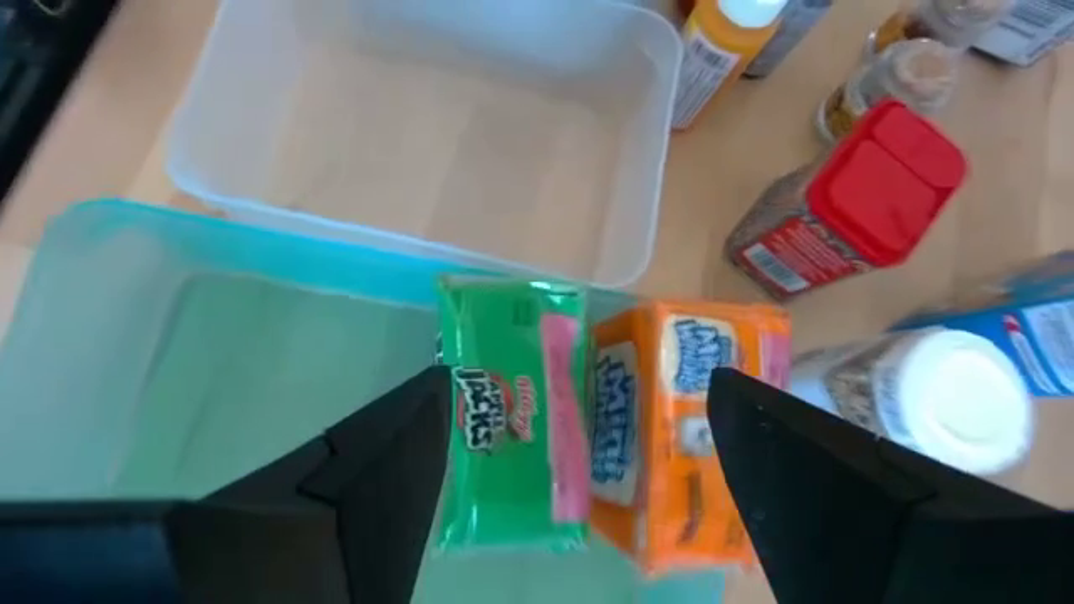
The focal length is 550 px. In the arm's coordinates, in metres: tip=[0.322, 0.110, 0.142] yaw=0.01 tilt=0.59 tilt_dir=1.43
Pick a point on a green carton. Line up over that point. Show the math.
Green carton: pixel (509, 440)
Going straight down, the gripper lands at: (565, 397)
Error right in the picture ~ -0.014 m
Error up in the picture ~ -0.010 m
Picture right, in the arm's axes = (cos(yaw), sin(yaw)) = (cos(0.01), sin(0.01)) = (1.000, 0.010)
Picture up, in the arm's axes = (-sin(yaw), cos(yaw)) = (-0.010, 1.000)
Move = error right * picture right + error up * picture up = -0.014 * (1.000, 0.010) + (-0.010) * (-0.010, 1.000) = (-0.014, -0.010) m
New position = tip + move = (0.322, 0.110) + (-0.014, -0.010) = (0.308, 0.100) m
Distance to move = sqrt((-0.014)**2 + (-0.010)**2) = 0.017 m
Lined up to begin with (within 0.02 m)? 0.017 < 0.02, so yes
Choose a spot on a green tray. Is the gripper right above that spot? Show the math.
Green tray: pixel (203, 336)
Going straight down, the gripper lands at: (565, 397)
Error right in the picture ~ -0.148 m
Error up in the picture ~ 0.032 m
Picture right, in the arm's axes = (cos(yaw), sin(yaw)) = (cos(0.01), sin(0.01)) = (1.000, 0.010)
Picture up, in the arm's axes = (-sin(yaw), cos(yaw)) = (-0.010, 1.000)
Move = error right * picture right + error up * picture up = -0.148 * (1.000, 0.010) + 0.032 * (-0.010, 1.000) = (-0.148, 0.031) m
New position = tip + move = (0.322, 0.110) + (-0.148, 0.031) = (0.174, 0.141) m
Distance to move = sqrt((-0.148)**2 + 0.031**2) = 0.151 m
Lined up (within 0.02 m)? 0.151 >= 0.02, so no
